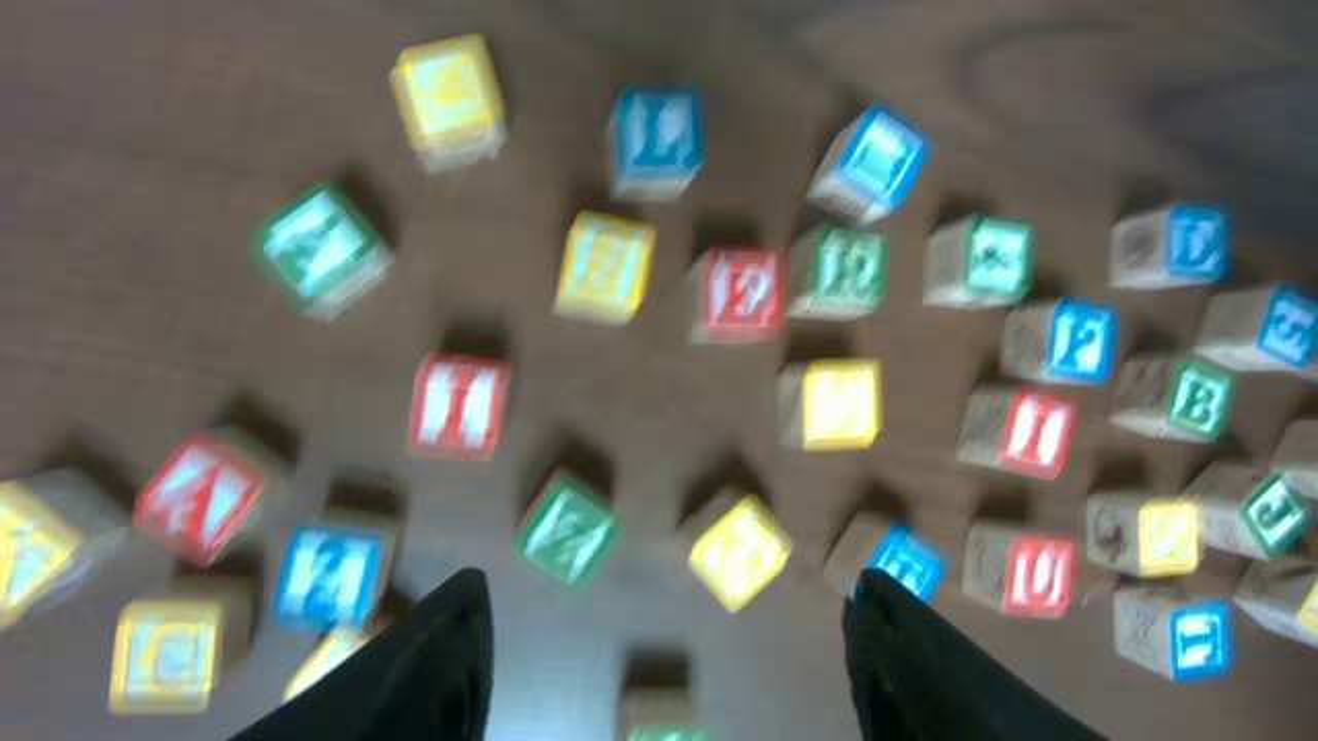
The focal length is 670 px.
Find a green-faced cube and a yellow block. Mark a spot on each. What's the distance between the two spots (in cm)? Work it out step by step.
Green-faced cube: pixel (322, 250), depth ≈ 22.9 cm
Yellow block: pixel (744, 546), depth ≈ 25.7 cm
Offset in the image plane ≈ 18.4 cm
Depth offset = 25.7 − 22.9 = 2.8 cm
Distance = √(offset in the image plane² + depth offset²) = √(18.4² + 2.8²) = 18.6 cm
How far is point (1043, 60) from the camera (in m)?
0.318
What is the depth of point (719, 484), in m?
0.286
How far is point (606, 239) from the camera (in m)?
0.248
